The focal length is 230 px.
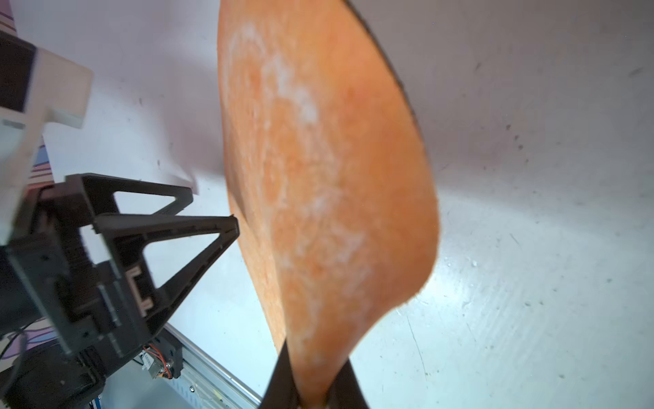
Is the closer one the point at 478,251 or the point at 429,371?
the point at 478,251

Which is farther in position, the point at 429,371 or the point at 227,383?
the point at 227,383

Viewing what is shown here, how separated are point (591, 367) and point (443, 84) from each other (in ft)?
0.553

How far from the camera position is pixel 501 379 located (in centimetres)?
15.0

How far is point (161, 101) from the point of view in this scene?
0.782 ft

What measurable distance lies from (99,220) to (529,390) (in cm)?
26.5

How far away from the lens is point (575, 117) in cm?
10.8

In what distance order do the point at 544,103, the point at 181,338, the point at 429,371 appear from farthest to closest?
the point at 181,338
the point at 429,371
the point at 544,103

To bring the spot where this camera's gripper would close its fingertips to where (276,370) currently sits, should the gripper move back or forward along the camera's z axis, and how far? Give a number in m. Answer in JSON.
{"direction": "back", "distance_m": 0.026}

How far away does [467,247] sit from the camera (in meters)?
0.142

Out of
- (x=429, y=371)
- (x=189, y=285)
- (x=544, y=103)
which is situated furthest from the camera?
(x=429, y=371)

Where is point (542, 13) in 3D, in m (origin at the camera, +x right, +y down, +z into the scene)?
(0.103, -0.082, 0.106)

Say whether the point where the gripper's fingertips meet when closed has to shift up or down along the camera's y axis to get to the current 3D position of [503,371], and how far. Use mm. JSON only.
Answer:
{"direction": "down", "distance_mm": 51}

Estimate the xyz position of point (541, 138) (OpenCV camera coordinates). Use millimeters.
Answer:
(112, -31, 115)

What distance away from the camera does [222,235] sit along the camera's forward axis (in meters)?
0.171

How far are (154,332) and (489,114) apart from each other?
8.77 inches

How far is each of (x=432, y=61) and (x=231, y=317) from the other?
0.298m

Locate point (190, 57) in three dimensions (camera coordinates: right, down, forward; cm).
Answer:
(-11.7, -12.4, 20.7)

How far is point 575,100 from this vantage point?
4.21 inches

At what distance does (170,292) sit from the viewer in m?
0.145

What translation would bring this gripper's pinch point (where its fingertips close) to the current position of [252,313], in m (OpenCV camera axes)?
(-0.074, 0.062, 0.158)

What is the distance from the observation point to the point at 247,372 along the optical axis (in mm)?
284

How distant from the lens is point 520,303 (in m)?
0.136

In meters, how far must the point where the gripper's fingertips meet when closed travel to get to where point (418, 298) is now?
0.099

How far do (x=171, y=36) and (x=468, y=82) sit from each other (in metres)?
0.249

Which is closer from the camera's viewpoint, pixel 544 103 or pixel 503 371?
pixel 544 103

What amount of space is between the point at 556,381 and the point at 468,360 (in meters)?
0.044
